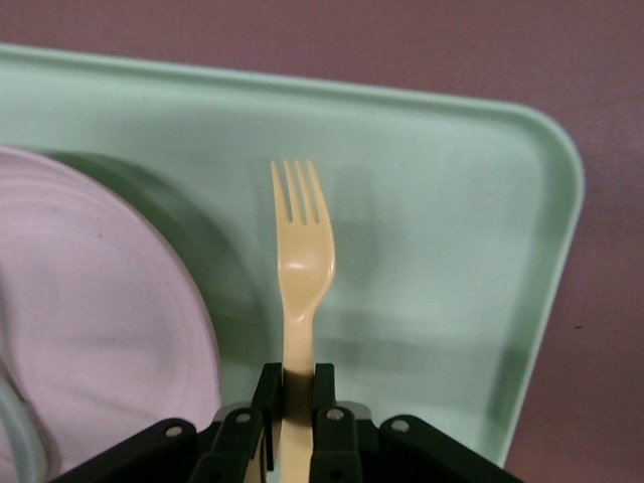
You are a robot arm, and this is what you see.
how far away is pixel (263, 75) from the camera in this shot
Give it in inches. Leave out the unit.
6.3

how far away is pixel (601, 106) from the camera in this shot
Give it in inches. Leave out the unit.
6.0

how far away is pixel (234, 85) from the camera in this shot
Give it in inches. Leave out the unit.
6.5

